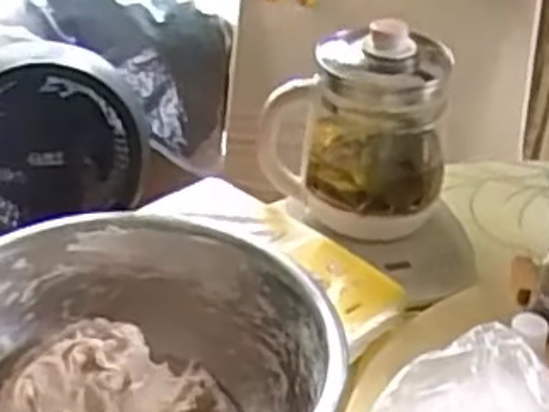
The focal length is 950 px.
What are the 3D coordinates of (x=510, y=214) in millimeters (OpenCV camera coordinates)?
(308, 12, 1254)

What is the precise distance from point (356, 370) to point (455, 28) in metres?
0.731

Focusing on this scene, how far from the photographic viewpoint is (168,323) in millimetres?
972

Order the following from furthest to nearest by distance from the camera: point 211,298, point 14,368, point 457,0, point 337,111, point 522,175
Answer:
point 457,0
point 522,175
point 337,111
point 211,298
point 14,368

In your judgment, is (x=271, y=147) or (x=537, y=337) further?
(x=271, y=147)

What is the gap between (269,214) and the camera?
104.5cm

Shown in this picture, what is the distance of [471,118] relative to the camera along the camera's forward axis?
62.55 inches

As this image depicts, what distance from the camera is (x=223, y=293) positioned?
95.3 cm

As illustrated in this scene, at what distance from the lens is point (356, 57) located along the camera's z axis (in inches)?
41.98

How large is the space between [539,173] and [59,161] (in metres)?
0.632

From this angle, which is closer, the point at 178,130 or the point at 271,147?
the point at 271,147

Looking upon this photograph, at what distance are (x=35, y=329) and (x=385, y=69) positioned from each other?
46.9 cm

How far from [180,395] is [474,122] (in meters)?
0.897

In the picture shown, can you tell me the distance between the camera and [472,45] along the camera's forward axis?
1.496 metres

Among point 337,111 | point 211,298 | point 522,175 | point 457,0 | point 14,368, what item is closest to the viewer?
point 14,368

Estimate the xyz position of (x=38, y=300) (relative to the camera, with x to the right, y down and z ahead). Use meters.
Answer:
(-0.237, 0.094, 0.946)

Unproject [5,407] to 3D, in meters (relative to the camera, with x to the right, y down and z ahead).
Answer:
(-0.238, 0.179, 0.828)

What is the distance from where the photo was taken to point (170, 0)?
5.376 ft

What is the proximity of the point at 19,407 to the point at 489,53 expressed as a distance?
976 millimetres

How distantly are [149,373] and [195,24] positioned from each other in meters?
0.865

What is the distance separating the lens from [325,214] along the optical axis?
1114 millimetres

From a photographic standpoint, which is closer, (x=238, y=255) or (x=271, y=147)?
(x=238, y=255)

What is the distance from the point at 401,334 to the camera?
3.223 ft
